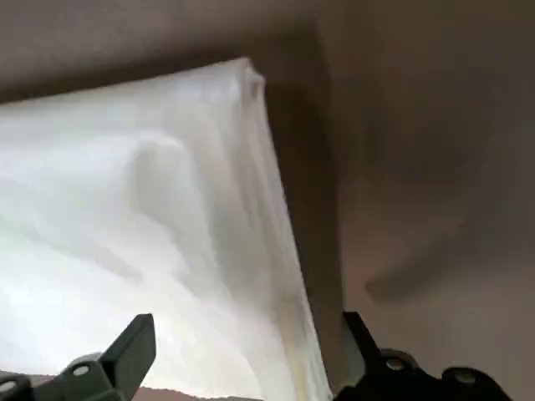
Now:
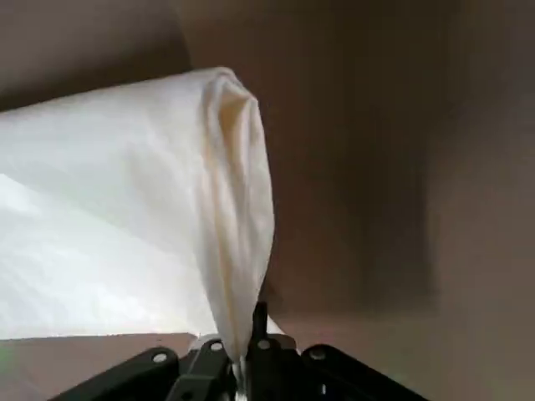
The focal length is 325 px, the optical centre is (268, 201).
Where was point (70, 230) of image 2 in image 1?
out of view
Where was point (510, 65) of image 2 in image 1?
out of view
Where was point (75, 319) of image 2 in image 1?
out of view
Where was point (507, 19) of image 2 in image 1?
out of view
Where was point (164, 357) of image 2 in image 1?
on the gripper
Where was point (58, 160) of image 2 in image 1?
out of view
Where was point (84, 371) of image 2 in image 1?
out of view
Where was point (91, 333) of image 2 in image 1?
out of view
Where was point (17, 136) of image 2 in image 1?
out of view
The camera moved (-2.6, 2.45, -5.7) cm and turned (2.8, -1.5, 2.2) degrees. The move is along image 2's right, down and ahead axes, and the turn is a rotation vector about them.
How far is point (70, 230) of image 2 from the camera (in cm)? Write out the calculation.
Same point in image 1: out of view, so can't triangulate
Depth ~ 17.5 cm
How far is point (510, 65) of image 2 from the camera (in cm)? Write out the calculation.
Same point in image 1: out of view, so can't triangulate
Depth ~ 13.4 cm
